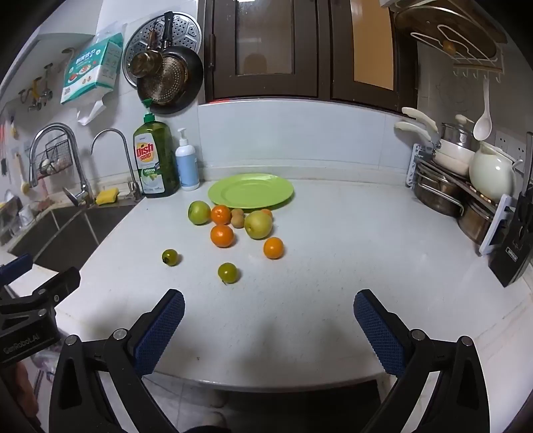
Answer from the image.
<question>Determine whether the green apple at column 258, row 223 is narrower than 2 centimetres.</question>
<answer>no</answer>
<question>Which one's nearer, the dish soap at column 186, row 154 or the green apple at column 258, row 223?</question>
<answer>green apple</answer>
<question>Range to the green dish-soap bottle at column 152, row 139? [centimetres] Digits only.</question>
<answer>44.6</answer>
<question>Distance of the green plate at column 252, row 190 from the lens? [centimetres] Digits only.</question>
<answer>55.1</answer>
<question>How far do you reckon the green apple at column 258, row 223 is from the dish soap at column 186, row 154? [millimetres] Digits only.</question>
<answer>328</answer>
